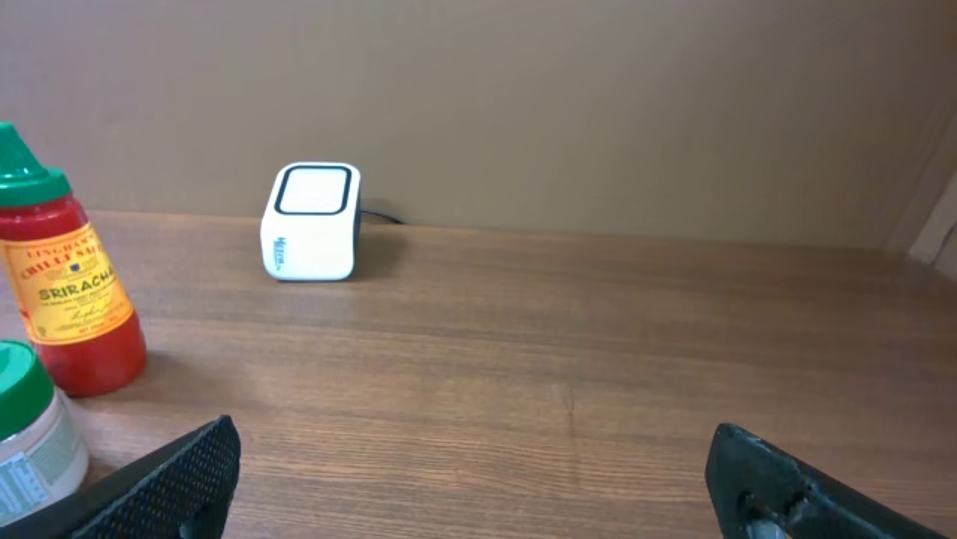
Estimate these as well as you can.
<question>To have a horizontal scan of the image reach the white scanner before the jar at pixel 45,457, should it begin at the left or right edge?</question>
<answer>Right</answer>
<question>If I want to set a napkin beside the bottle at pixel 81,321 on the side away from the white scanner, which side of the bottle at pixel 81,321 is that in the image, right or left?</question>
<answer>Left</answer>
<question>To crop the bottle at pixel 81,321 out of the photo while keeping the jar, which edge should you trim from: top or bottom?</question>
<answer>Top</answer>
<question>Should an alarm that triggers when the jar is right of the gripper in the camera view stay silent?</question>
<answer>Yes</answer>
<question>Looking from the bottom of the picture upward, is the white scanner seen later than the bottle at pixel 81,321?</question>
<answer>Yes</answer>
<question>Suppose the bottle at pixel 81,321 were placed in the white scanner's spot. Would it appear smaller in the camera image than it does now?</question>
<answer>Yes</answer>
